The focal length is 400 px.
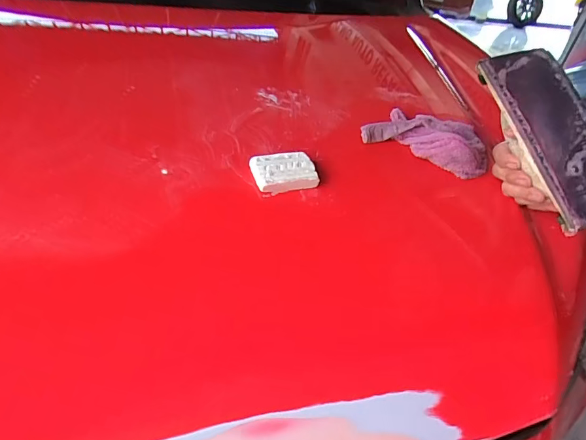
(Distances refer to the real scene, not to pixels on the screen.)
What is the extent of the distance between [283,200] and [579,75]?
6.862 feet

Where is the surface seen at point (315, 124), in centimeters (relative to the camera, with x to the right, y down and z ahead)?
(3.1, -13.0, 54.0)

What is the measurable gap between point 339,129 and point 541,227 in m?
0.305

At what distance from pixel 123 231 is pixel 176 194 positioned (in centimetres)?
6.6

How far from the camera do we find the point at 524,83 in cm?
47.5

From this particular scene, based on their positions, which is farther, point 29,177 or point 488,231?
point 488,231

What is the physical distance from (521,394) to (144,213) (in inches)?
21.39

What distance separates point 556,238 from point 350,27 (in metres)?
1.255

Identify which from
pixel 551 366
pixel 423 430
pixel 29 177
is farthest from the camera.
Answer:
pixel 551 366

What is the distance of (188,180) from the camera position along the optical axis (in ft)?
1.422

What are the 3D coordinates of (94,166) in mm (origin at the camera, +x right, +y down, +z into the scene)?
(-215, -58, 428)

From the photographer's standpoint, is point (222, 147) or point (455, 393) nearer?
point (222, 147)

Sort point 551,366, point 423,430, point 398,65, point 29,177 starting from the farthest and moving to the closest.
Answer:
1. point 398,65
2. point 551,366
3. point 29,177
4. point 423,430

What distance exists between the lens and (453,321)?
1.826 feet

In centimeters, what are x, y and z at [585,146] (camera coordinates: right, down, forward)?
(32.9, -8.3, 44.5)

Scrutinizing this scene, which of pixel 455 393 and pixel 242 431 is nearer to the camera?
pixel 242 431

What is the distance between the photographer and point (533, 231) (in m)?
0.542

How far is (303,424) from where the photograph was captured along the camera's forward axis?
0.338m

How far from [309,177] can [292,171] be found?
2.1cm

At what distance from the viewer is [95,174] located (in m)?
0.423

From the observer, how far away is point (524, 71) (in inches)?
19.03

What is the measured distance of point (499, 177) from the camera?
53.3 cm

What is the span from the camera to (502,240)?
0.537 metres
